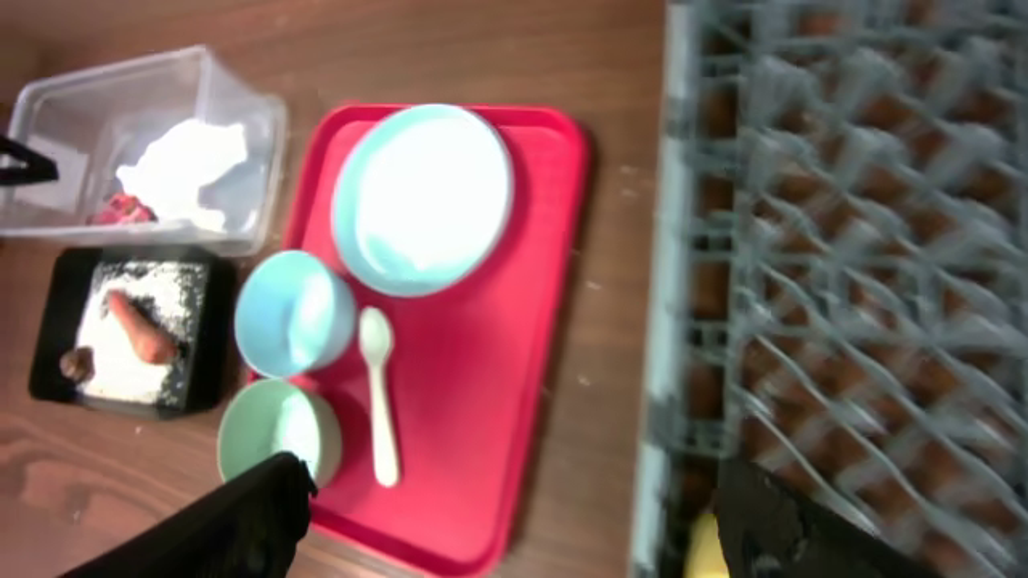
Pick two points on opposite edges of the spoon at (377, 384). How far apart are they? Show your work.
Physical span ≈ 15.7 cm
Edge pixels: (374, 308), (383, 485)
Span in the image = √((383 − 374)² + (485 − 308)²) = 177 px
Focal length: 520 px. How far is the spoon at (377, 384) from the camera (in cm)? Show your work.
Distance from the camera = focal length × physical span ÷ span in the image = 520 × 15.7 ÷ 177 = 46.1 cm
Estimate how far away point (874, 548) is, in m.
0.061
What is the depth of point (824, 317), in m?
0.358
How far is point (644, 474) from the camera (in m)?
0.301
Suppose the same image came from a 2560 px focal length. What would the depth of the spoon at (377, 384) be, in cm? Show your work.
Distance from the camera = focal length × physical span ÷ span in the image = 2560 × 15.7 ÷ 177 = 227.1 cm
